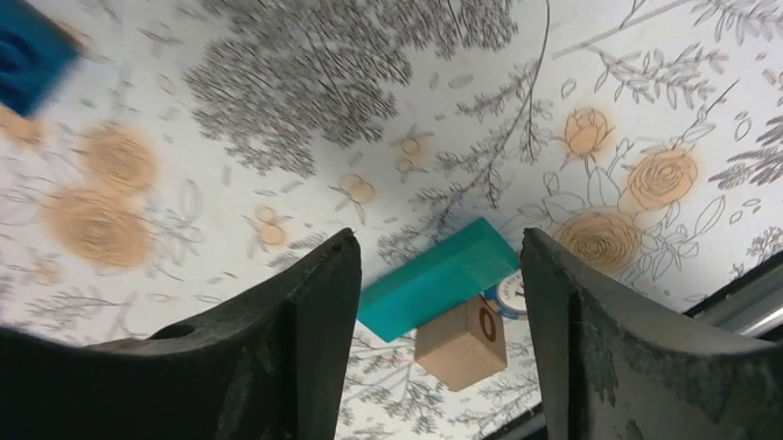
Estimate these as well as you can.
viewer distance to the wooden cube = 21.5 cm
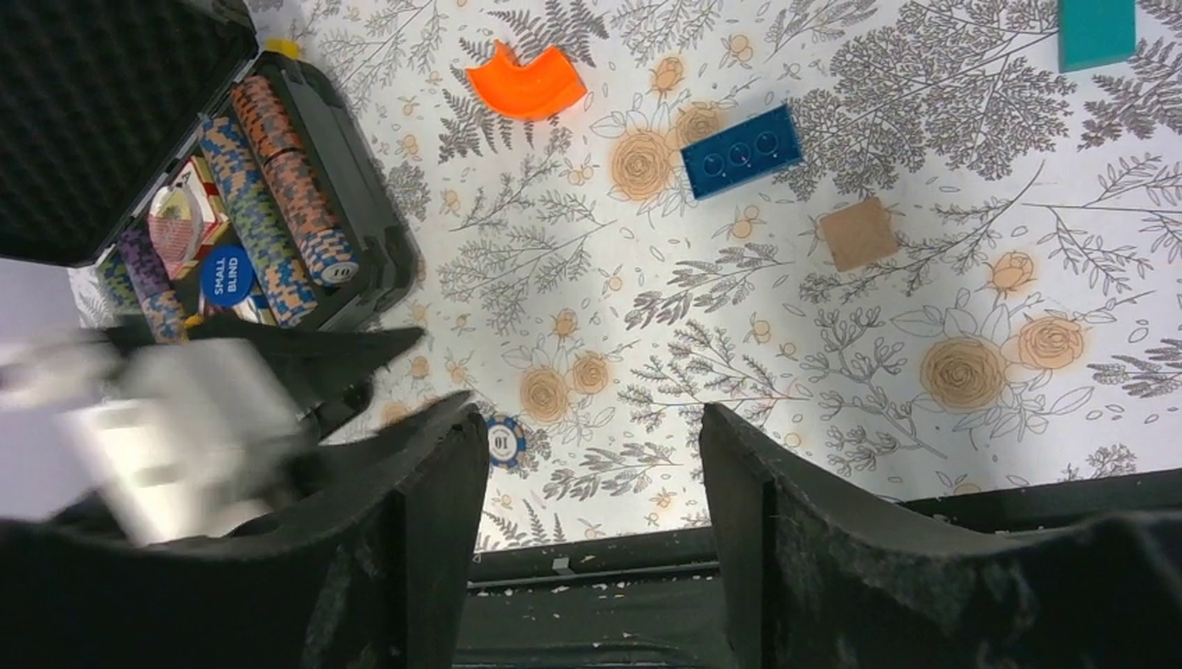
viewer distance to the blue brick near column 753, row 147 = 34.0 cm
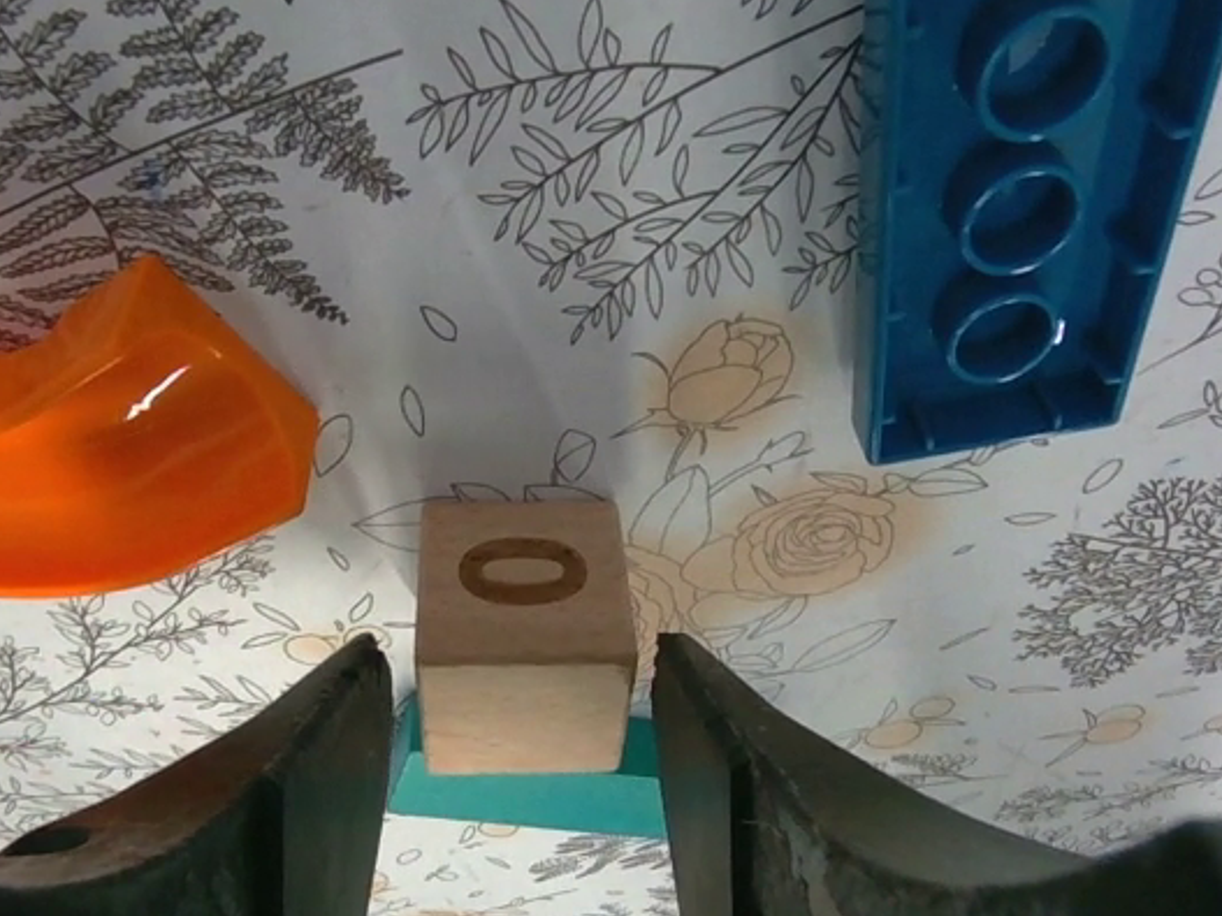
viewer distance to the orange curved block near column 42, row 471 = 12.9 cm
